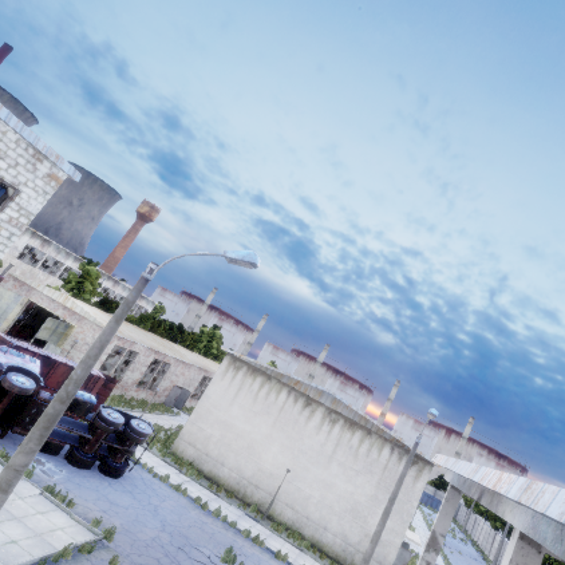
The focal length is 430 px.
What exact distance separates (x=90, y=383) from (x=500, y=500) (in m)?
25.7

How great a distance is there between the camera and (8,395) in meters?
20.4

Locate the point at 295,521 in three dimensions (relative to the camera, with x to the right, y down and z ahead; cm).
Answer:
(103, 1539, 2779)

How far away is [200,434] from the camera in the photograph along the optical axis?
31.2m

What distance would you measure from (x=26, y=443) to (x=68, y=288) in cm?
4781

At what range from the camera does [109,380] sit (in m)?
29.5

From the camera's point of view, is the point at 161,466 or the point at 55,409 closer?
the point at 55,409

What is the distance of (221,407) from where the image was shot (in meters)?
31.5

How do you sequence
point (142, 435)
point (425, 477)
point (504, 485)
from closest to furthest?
point (504, 485)
point (142, 435)
point (425, 477)

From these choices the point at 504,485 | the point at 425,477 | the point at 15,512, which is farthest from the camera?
the point at 425,477

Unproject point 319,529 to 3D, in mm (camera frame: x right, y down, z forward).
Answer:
(2533, 15735, 27296)

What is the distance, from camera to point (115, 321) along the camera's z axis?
11047 mm

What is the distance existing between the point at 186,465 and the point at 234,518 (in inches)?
250

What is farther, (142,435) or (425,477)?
(425,477)

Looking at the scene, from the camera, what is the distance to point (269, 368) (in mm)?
31479

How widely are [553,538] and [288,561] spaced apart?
22.2 meters

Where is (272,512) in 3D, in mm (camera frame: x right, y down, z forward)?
(-429, 14972, 28326)

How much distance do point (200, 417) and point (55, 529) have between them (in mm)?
15712

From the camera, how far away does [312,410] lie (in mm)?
29883

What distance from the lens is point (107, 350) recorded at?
3684 cm

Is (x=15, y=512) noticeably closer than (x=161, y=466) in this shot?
Yes

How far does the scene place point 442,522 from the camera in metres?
11.9

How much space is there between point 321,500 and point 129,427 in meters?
13.3
